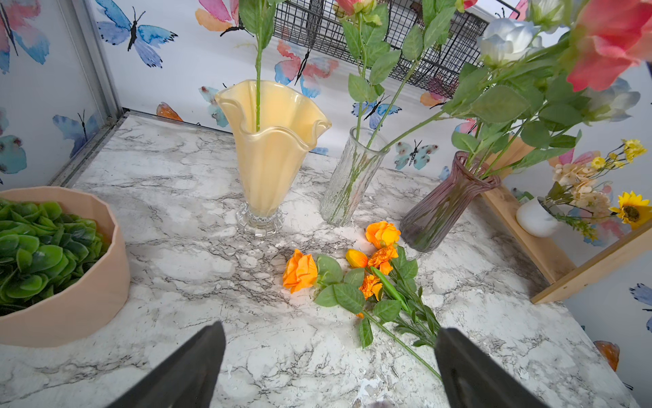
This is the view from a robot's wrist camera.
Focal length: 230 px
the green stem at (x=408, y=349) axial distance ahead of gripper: 0.179 m
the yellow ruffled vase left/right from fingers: left: 0.071 m
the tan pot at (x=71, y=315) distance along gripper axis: 0.094 m
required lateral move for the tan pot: left
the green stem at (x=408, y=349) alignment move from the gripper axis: right: 0.133 m / down: 0.281 m
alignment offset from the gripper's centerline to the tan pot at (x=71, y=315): left: 0.254 m / down: 0.101 m
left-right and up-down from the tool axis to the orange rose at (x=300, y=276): left: 0.045 m / down: 0.164 m
